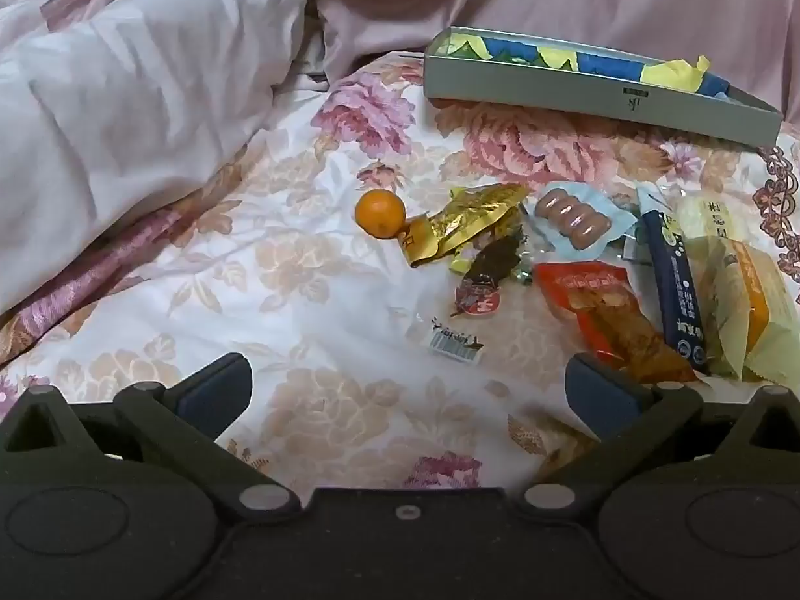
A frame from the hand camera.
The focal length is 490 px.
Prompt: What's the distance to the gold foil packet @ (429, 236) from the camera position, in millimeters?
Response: 333 millimeters.

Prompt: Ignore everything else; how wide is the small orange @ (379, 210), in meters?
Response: About 0.036 meters.

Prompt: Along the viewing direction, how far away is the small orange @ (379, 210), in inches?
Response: 13.5 inches from the camera.

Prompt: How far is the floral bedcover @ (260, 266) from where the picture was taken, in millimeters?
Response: It's 306 millimeters away.

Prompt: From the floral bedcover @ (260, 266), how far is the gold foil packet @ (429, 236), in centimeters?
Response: Around 11.6 centimeters.

